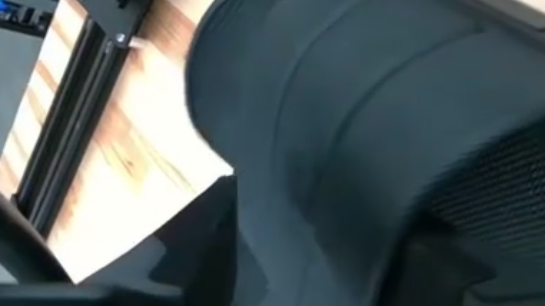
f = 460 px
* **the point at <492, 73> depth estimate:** 76 millimeters.
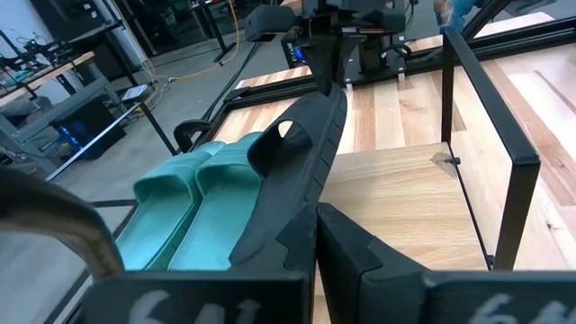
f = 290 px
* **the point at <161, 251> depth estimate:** 324 millimeters.
